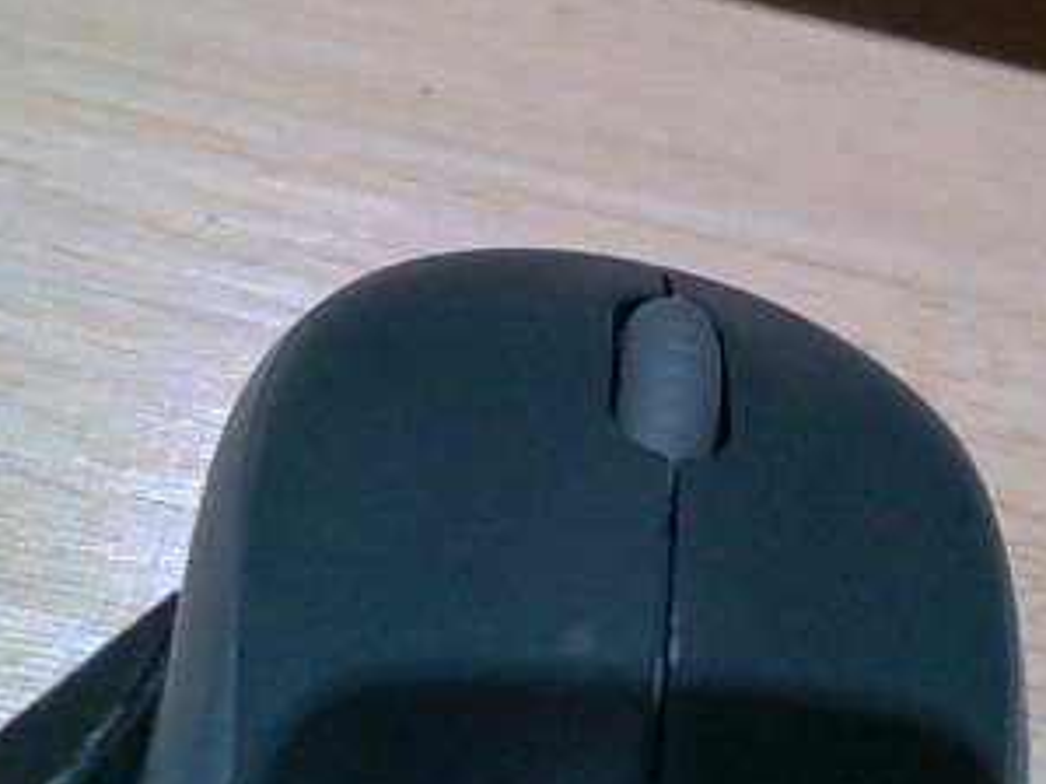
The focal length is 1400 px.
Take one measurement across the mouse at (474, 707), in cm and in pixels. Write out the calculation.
Real size ~ 5.3 cm
Opposite edges: (159, 707), (1023, 707)
Size in pixels = 1023 - 159 = 864 px
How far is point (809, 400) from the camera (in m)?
0.097
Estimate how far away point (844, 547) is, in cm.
8.9
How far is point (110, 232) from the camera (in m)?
0.120
